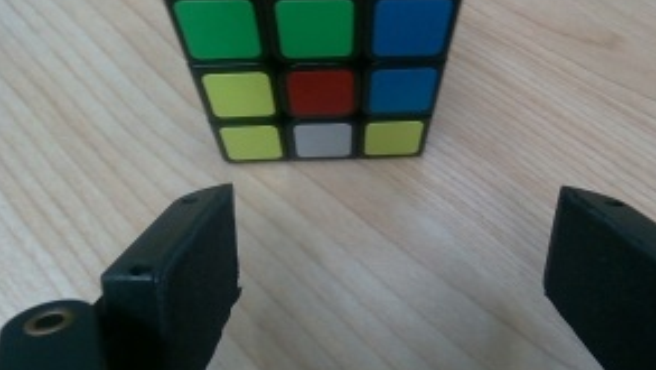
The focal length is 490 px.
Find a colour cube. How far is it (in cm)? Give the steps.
Position in the image: (314, 12)
Opposite edges: (182, 44), (448, 44)
Size in pixels = 448 - 182 = 266 px
True size: about 5.1 cm
Distance from the camera = focal length * true size / size in pixels = 490 * 5.1 / 266 = 9.4 cm
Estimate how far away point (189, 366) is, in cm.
6.9
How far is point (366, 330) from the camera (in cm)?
11.3
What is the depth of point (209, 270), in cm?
7.7
